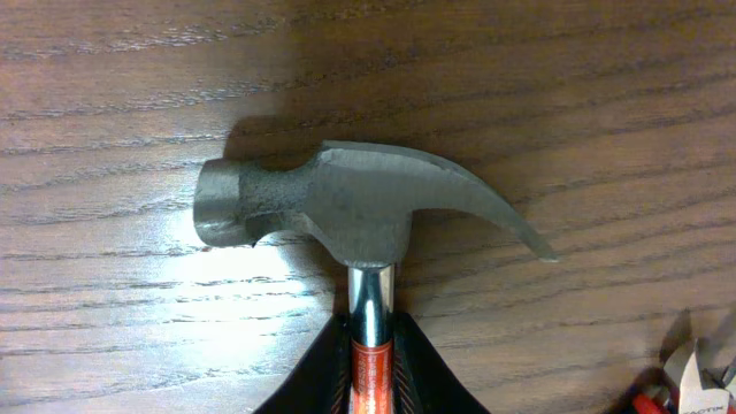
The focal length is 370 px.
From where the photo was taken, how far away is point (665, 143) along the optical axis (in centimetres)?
7.6

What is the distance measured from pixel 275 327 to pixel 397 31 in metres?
0.075

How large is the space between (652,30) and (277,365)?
11.3 cm

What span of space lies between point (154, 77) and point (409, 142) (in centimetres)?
5.0

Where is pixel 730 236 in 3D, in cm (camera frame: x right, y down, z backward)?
(8.5, 0.7, -8.6)

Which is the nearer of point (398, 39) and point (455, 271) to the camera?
point (398, 39)

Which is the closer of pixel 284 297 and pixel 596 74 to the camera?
pixel 596 74

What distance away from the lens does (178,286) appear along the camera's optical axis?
90 millimetres

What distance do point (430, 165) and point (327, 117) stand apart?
0.022m

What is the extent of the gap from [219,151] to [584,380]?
0.115m

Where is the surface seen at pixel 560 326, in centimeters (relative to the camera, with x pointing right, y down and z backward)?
(5.1, 3.2, -9.7)

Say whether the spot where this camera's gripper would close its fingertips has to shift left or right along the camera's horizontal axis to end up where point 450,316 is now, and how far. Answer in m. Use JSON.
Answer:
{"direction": "right", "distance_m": 0.022}

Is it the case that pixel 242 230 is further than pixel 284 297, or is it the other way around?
pixel 284 297

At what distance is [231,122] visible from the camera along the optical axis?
7.3cm

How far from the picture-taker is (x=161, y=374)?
0.102 m

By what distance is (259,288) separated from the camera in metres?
0.090

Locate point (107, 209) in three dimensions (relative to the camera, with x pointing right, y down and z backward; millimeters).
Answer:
(-56, 1, -81)

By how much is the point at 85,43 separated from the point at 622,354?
0.475 ft

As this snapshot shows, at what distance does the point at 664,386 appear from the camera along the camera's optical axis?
4.07 inches

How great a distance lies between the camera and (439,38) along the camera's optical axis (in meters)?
0.067

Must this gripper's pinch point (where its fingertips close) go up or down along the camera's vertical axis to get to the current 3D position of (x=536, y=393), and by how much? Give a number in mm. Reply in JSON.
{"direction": "down", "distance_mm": 20}

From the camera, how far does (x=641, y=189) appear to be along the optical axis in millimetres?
81

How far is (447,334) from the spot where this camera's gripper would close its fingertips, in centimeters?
2.2

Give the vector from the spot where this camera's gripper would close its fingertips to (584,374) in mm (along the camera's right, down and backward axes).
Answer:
(63, 13, -10)

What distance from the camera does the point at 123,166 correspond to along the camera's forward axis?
0.251 feet
